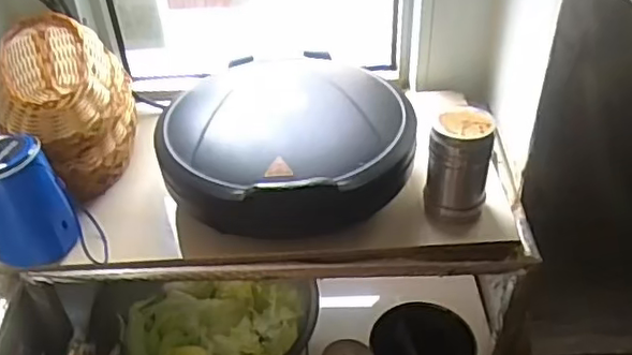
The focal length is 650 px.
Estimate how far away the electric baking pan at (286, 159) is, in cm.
73.2
